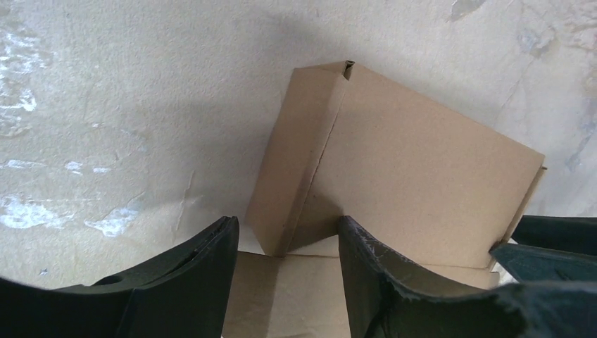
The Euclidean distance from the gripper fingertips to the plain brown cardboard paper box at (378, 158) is 54 mm.
